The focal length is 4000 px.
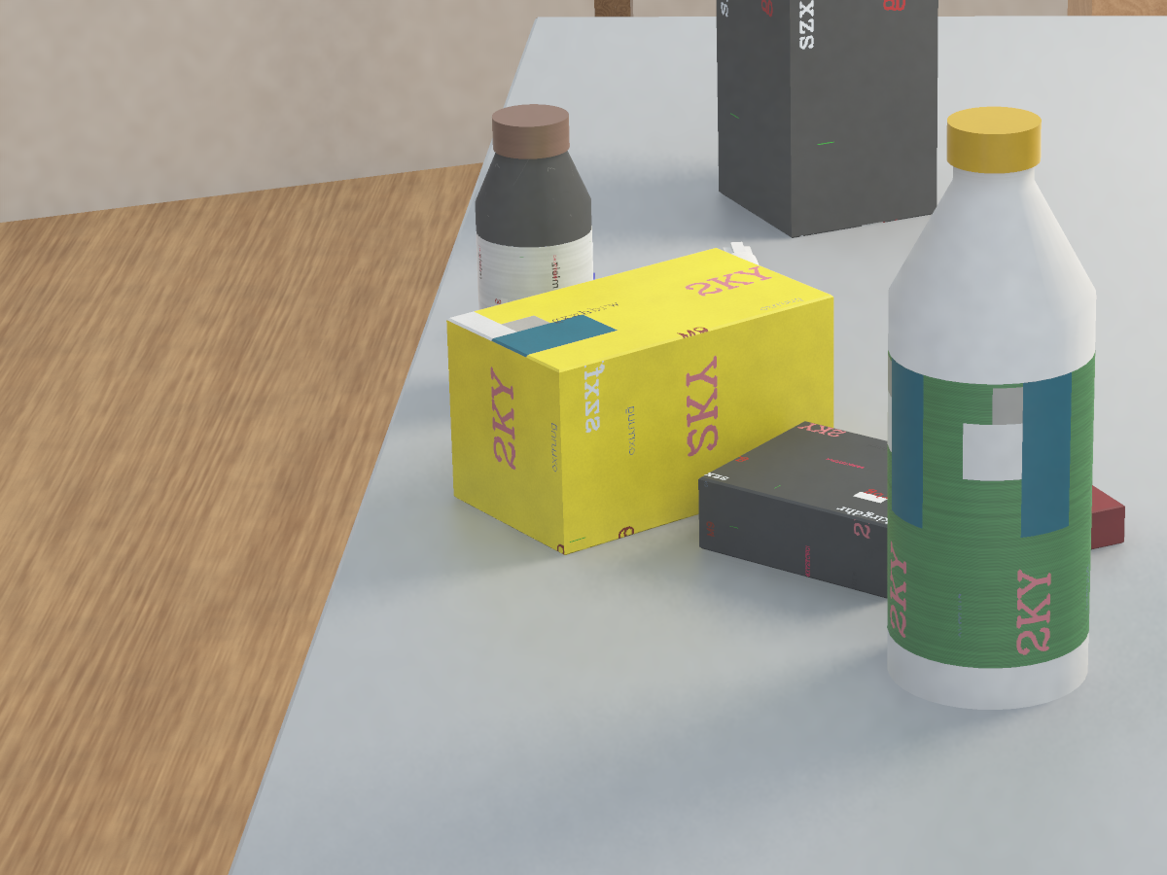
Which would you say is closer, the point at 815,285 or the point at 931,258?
the point at 931,258

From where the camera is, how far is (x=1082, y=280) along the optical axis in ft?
4.21

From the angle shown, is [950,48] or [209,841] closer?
[950,48]

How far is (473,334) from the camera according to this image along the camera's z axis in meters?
1.46

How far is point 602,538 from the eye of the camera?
57.07 inches

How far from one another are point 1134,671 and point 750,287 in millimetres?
237

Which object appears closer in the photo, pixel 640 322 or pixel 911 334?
pixel 911 334

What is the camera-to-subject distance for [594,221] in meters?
1.79

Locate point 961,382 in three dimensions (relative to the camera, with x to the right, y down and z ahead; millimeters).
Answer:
(120, -17, 1274)

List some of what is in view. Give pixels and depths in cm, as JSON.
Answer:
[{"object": "box", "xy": [630, 393], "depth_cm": 143.8}]

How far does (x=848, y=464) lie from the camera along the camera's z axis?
1.44 m

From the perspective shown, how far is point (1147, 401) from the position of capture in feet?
5.15

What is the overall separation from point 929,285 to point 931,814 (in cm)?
16.9

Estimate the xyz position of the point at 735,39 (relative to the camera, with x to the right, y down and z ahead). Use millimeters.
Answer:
(68, -177, 1781)

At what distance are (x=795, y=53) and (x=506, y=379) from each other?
34.4 centimetres

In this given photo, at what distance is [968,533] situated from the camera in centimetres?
129.2

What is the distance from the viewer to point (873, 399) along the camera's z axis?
1.58 m

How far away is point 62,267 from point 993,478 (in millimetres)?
2957
